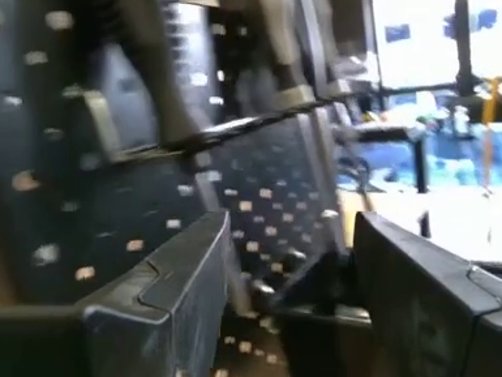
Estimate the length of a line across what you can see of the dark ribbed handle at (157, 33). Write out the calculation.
True span ≈ 2.5 cm
Endpoints: (119, 42), (182, 28)
Span in pixels = √((182 − 119)² + (42 − 28)²) = 65 px
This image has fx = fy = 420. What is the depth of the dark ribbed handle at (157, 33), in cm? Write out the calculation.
Depth = focal length × true span / span in pixels = 420 × 2.5 / 65 = 16.2 cm
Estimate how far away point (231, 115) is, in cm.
24.0
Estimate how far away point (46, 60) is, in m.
0.146
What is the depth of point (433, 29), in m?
3.073
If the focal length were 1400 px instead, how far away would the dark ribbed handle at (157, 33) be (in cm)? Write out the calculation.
Depth = focal length × true span / span in pixels = 1400 × 2.5 / 65 = 53.8 cm
